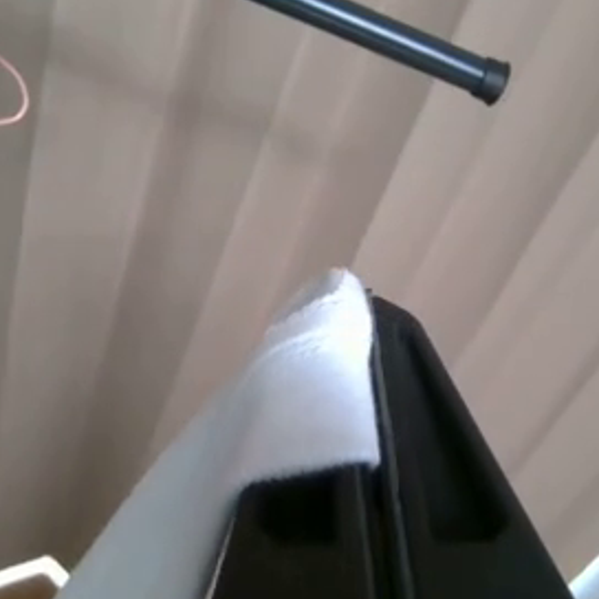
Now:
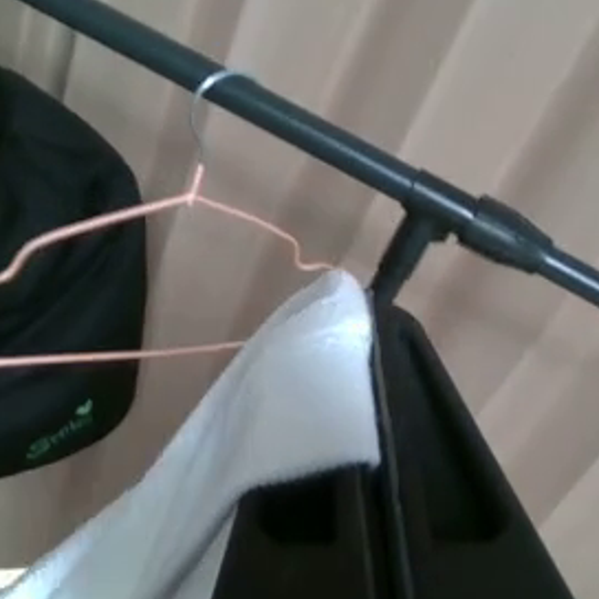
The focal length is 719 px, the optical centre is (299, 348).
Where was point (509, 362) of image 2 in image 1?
[258, 163]
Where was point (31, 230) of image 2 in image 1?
out of view
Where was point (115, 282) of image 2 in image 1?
out of view
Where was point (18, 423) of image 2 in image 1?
out of view
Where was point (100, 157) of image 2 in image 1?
out of view
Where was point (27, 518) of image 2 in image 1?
out of view
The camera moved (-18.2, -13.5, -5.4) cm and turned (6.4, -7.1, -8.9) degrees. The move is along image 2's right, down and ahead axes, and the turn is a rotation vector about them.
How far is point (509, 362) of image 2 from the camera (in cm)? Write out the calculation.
Same point in image 1: (258, 163)
Lens distortion: small
Without the rotation = (258, 163) rotated by (-6.4, 7.1, 8.9) degrees = (369, 249)
Disparity in x = 369 - 509 = -140 px
Pixels from centre = 369 - 299 = 70 px
Depth = (focal length * move right - pixels from centre * move ahead) / disparity = (719 * (-18.2) - 70 * (-5.4)) / (-140) = (-13085.8 - (-378)) / (-140) = -12707.8 / (-140) = 90.8 cm
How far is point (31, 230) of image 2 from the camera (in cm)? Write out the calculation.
Same point in image 1: out of view, so can't triangulate
Depth by eye ≈ 63.3 cm
